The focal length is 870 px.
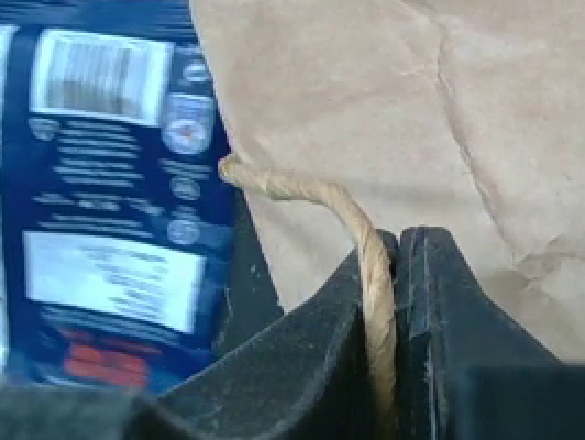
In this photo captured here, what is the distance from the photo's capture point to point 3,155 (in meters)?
0.285

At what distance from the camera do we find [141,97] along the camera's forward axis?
0.895ft

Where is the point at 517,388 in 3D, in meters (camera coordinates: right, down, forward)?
(0.009, 0.007, 0.034)

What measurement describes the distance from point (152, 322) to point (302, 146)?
4.22 inches

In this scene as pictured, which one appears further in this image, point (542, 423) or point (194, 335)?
point (194, 335)

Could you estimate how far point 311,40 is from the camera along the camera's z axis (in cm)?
22.0

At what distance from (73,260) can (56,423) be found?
0.265 m

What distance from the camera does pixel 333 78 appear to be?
21.1cm

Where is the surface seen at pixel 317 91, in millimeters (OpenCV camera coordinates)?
(6, -31, 211)

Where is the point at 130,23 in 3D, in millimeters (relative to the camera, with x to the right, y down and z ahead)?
(-49, -61, 276)

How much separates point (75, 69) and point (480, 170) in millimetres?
143

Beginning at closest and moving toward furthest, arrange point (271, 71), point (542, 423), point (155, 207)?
1. point (542, 423)
2. point (271, 71)
3. point (155, 207)

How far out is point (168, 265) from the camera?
0.284 m

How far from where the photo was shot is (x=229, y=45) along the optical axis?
22.6cm

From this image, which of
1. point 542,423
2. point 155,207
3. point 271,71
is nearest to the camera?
point 542,423

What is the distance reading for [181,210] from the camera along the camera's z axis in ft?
0.918

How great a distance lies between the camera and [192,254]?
11.08 inches

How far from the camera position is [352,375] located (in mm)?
86

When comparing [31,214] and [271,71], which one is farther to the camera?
[31,214]

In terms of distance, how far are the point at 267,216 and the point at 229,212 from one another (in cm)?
9.1

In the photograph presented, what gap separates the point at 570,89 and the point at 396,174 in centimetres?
4.7
